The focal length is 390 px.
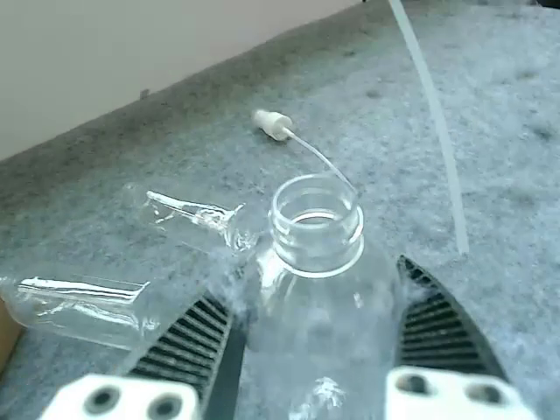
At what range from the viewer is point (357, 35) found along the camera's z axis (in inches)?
20.78

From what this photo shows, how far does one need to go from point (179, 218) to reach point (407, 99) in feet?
0.813

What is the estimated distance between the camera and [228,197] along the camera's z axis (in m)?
0.312

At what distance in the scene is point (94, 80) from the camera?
1.362 ft

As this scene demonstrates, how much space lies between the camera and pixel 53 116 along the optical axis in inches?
16.03

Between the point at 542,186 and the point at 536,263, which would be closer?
the point at 536,263

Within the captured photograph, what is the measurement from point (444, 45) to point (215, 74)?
0.907 ft

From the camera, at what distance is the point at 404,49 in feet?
1.566

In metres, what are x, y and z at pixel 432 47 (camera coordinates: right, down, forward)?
(0.182, -0.191, 0.472)

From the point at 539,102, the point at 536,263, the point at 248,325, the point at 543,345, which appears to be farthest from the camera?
the point at 539,102

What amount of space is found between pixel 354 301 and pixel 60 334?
0.205 meters

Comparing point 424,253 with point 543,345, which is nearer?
point 543,345

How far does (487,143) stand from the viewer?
320 millimetres

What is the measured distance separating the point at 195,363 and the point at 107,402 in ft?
0.066

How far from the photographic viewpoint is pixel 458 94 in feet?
1.256

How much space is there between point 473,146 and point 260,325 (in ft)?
0.902

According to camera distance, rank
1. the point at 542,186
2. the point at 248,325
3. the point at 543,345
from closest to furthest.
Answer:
the point at 248,325, the point at 543,345, the point at 542,186

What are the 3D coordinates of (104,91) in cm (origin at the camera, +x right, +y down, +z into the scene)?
(-18.9, -12.6, 42.8)

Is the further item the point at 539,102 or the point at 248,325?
the point at 539,102

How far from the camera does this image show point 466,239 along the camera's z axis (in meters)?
0.251

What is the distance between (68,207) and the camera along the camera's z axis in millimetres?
327

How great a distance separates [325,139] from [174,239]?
6.34 inches

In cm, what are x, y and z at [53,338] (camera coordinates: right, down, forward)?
(-13.4, 7.7, 23.5)
